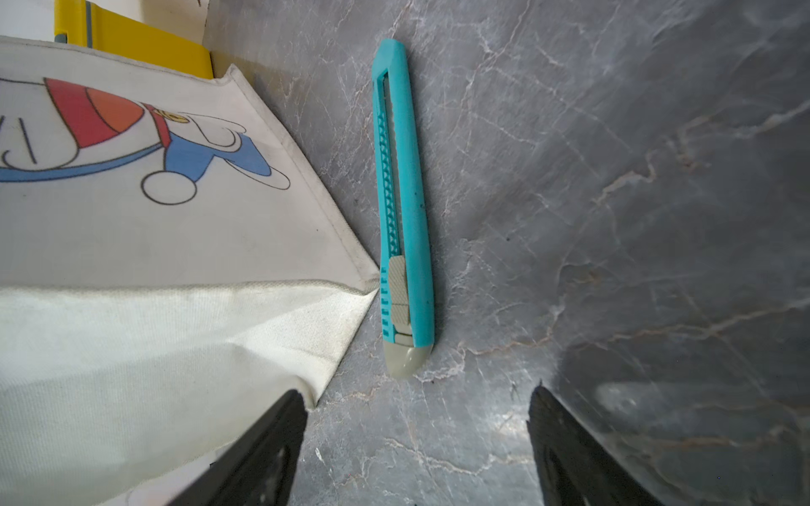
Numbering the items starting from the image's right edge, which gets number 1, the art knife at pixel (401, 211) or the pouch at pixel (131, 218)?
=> the art knife
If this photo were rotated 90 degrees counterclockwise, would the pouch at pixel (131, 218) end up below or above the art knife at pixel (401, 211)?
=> below
